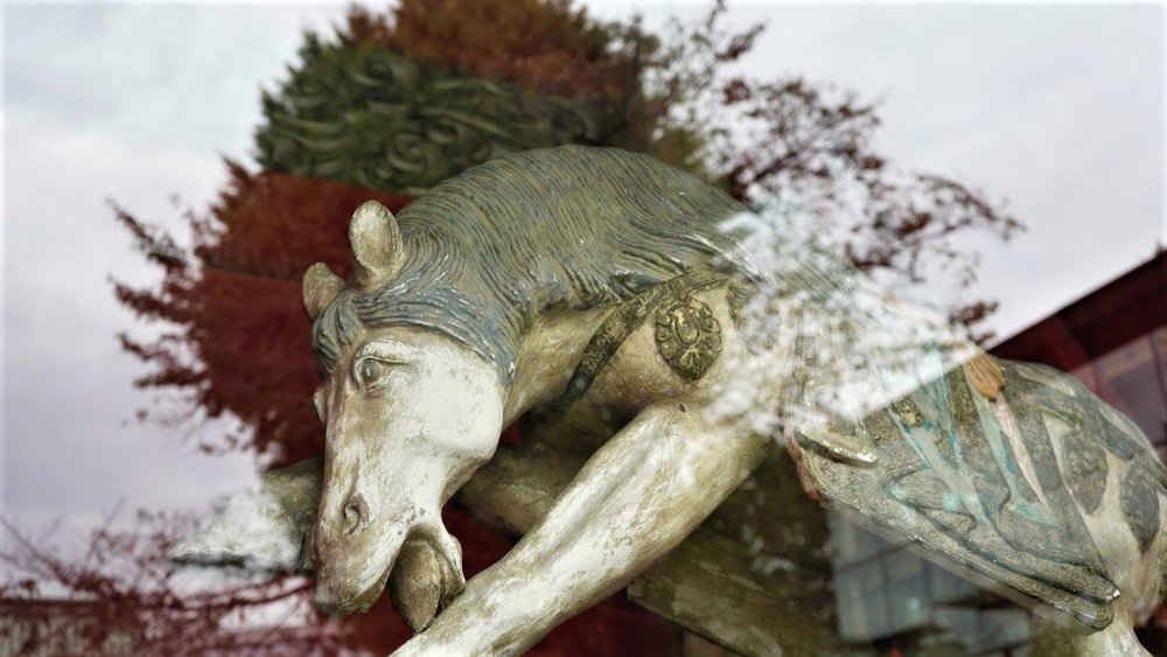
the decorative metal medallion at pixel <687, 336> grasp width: 0.07 meters
